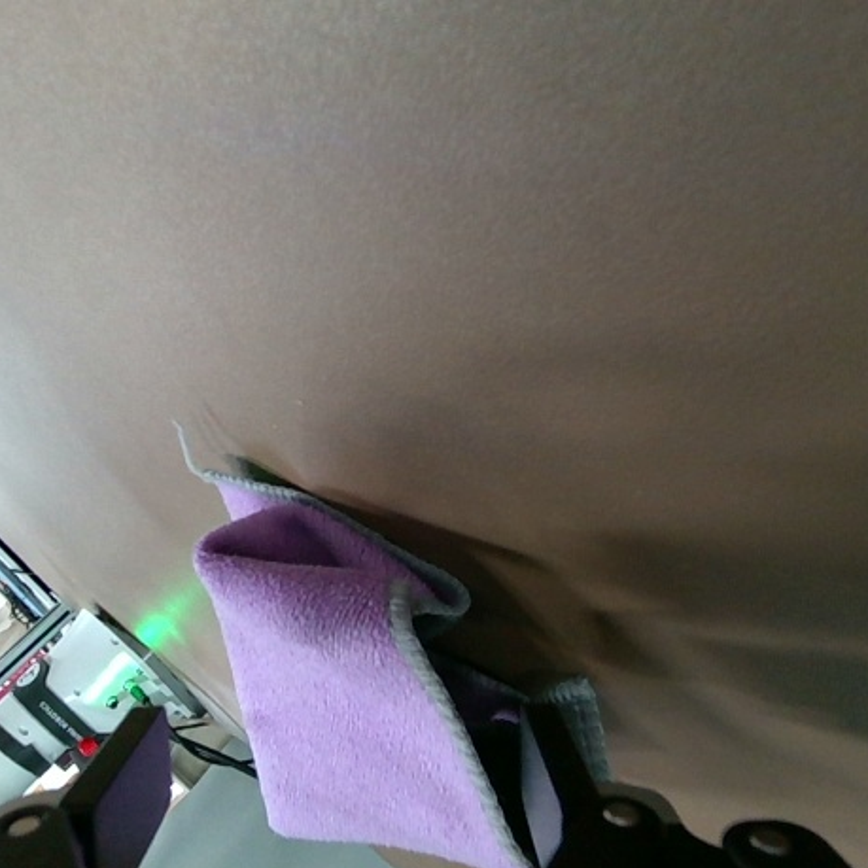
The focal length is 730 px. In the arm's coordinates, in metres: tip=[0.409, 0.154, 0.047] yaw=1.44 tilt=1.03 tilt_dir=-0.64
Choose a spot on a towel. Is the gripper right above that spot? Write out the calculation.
Towel: pixel (379, 736)
Spot straight below the gripper: (386, 673)
Gap right in the image: about 0.004 m
Gap up in the image: about -0.028 m
Image right, in the arm's axes = (cos(yaw), sin(yaw)) = (cos(1.44), sin(1.44)) = (0.130, 0.991)
Image up, in the arm's axes = (-sin(yaw), cos(yaw)) = (-0.991, 0.130)
Move = gap right * image right + gap up * image up = 0.004 * (0.130, 0.991) + (-0.028) * (-0.991, 0.130) = (0.028, 0.000) m
Goal = tip + move = (0.409, 0.154) + (0.028, 0.000) = (0.437, 0.154) m
Length of the move = sqrt(0.028^2 + 0.000^2) = 0.028 m
Lined up (within 0.02 m)? 0.028 >= 0.02, so no
